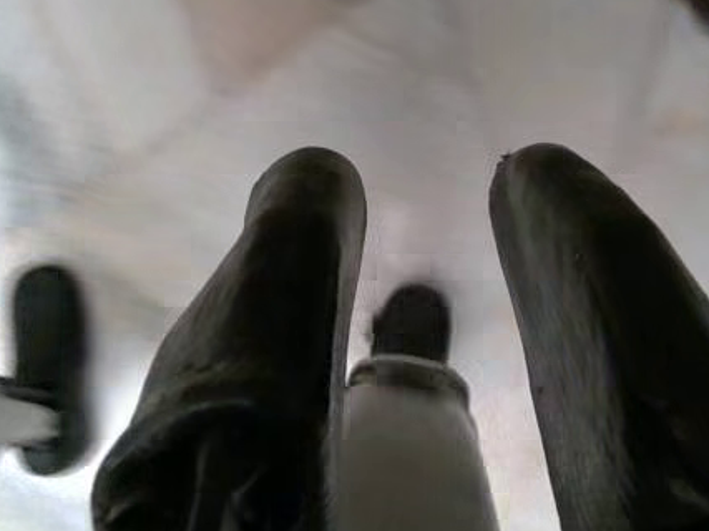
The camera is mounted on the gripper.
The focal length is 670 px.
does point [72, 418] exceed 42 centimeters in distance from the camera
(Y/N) Y
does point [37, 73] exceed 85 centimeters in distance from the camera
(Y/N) N
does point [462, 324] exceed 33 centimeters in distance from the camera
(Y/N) Y
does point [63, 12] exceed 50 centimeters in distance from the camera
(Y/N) Y
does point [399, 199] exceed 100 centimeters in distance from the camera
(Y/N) N
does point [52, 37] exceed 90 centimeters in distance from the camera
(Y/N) N
